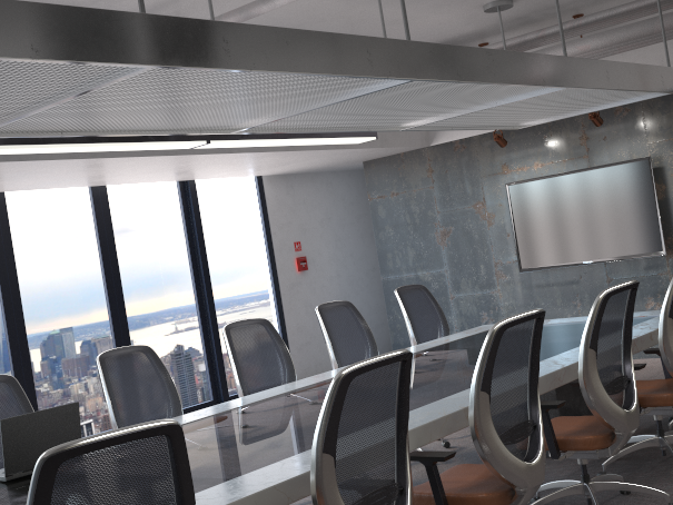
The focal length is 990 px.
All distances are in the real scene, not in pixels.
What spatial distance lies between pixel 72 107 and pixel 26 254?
18.0 feet

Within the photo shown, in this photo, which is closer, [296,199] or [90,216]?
[90,216]

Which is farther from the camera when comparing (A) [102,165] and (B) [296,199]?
(B) [296,199]

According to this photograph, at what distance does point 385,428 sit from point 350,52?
179cm

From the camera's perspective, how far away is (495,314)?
10.8 metres

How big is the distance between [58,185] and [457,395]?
18.4 ft

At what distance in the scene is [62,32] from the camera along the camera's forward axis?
330 cm

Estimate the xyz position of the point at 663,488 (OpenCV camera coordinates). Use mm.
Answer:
(1745, 1261, 5252)

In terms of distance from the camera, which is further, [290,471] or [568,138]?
[568,138]

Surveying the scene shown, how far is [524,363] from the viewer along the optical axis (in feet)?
13.9

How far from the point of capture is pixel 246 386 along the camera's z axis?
648cm

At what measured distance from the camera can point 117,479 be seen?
8.70 ft

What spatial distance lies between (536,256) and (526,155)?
1073 millimetres

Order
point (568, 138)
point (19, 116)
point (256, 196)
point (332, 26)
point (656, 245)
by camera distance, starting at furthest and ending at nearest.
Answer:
point (256, 196)
point (568, 138)
point (656, 245)
point (332, 26)
point (19, 116)

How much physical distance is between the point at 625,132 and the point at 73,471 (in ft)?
26.4

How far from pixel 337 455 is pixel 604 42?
5476 mm

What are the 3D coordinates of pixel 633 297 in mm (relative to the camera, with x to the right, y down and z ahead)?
(1471, 223, 4868)

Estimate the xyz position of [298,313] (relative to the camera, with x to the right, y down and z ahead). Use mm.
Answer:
(-455, 730, 11907)

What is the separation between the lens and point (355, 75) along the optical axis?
175 inches

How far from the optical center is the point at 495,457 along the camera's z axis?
3.94m

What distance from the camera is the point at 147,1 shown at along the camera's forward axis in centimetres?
651

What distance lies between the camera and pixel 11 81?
3.57 m

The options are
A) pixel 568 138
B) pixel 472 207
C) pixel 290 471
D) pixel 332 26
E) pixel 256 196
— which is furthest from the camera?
pixel 256 196
